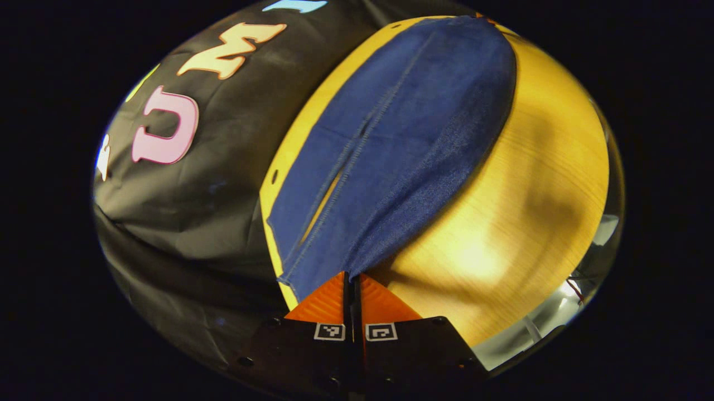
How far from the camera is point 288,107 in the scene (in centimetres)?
53.5

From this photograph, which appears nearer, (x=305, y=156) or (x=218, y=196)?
(x=305, y=156)

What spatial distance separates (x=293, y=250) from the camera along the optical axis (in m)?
0.324

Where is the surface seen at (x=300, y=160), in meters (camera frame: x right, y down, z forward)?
(-0.131, -0.117, 0.391)

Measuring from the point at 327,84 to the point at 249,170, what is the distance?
0.456 m

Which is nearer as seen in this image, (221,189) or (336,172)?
(336,172)

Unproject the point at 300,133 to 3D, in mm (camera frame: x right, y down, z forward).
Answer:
(-167, -238, 471)

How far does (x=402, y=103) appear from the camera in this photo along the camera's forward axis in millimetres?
209

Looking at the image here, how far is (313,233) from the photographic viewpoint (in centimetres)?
28.4

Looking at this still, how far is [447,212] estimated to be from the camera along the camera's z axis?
0.149 meters

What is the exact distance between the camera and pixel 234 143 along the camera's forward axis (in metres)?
0.483

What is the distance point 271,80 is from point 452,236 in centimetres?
70.1

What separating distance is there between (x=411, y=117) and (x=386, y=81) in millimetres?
134

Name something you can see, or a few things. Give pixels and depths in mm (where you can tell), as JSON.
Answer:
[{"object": "table", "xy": [535, 184]}, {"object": "booth wall", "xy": [223, 184], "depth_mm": 538}, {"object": "jeans", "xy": [390, 145], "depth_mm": 211}]

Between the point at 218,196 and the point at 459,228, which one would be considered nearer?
the point at 459,228

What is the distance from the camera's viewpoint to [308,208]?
1.042 ft

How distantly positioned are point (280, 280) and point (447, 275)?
1.078ft

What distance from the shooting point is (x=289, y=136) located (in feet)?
1.814
